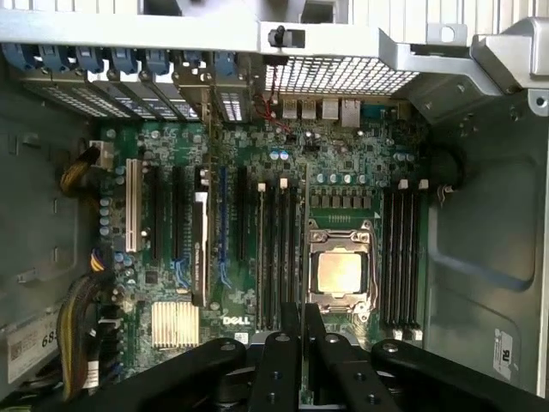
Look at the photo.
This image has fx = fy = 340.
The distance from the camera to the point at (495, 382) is 3.3 in.
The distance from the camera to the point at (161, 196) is 12.7 in.
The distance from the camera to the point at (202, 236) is 10.2 in.
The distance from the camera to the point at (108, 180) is 12.6 in.
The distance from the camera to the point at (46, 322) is 10.0 in.
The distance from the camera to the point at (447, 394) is 3.3 in.
